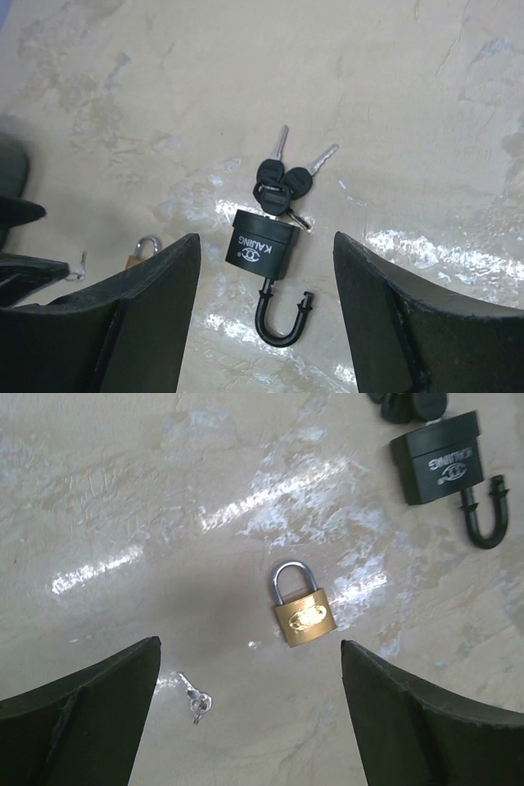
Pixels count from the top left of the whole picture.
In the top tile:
What is the current distance between the fingertips and the black padlock near column 261, row 244, in centimetres?

11.8 cm.

Robot, is the black-headed keys near column 286, row 178 under 6 cm from your finger tips? (Y/N)

N.

